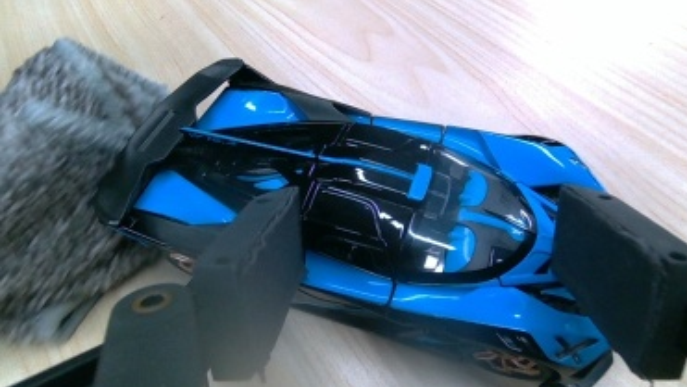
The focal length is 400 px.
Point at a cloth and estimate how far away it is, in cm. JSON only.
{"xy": [56, 154], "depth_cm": 11.0}
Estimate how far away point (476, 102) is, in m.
0.170
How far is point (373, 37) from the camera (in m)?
0.201
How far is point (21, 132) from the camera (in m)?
0.107
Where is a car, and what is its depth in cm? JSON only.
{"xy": [389, 200], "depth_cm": 10.2}
